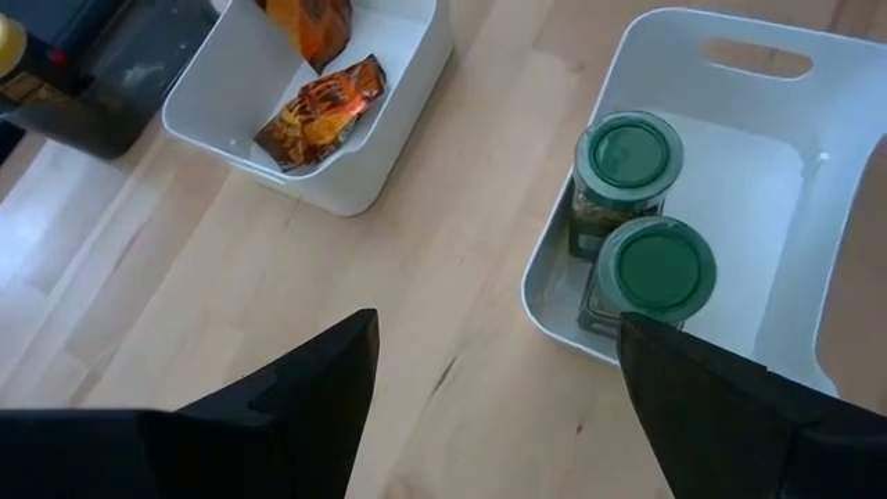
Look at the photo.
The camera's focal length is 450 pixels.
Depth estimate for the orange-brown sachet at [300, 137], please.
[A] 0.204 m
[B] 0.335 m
B
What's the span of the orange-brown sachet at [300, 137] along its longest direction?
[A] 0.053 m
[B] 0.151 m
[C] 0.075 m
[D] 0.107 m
D
